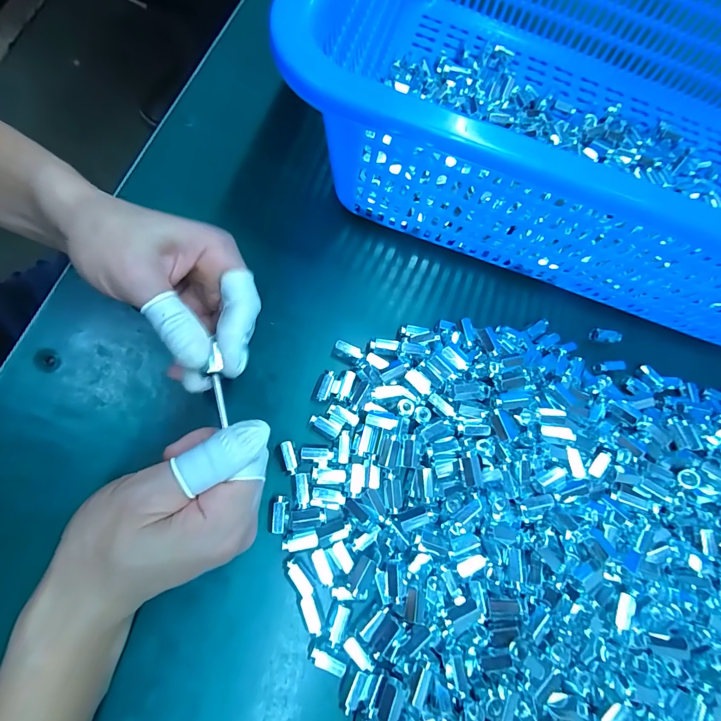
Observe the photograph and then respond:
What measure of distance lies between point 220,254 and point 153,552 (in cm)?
15.0

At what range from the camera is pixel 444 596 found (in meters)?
0.221

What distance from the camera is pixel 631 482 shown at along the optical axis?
0.252 m

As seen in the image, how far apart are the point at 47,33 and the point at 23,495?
5.514ft

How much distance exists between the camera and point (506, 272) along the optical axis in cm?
31.1

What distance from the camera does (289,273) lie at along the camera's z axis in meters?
0.290

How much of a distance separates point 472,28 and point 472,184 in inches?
11.71

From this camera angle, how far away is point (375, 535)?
235 mm

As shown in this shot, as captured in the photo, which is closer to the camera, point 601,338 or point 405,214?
point 405,214

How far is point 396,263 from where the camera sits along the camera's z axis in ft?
1.101

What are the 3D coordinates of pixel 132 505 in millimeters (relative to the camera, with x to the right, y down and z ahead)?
(-97, 62, 160)

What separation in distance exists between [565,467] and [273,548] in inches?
7.55

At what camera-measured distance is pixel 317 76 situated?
0.175m

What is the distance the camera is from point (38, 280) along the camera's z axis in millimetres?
415

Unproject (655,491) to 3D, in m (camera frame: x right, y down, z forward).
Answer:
(0.198, 0.088, 0.252)

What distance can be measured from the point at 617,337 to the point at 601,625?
0.674 ft

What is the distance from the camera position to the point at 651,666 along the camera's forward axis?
21.9 centimetres

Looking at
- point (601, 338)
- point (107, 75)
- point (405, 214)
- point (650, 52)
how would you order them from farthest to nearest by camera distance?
point (107, 75), point (650, 52), point (601, 338), point (405, 214)

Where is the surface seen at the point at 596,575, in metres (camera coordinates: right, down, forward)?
(0.139, 0.126, 0.221)

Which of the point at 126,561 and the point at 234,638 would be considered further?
the point at 234,638

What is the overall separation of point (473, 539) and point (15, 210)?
337 mm

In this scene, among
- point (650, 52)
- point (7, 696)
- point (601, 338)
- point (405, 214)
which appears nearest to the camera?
point (7, 696)
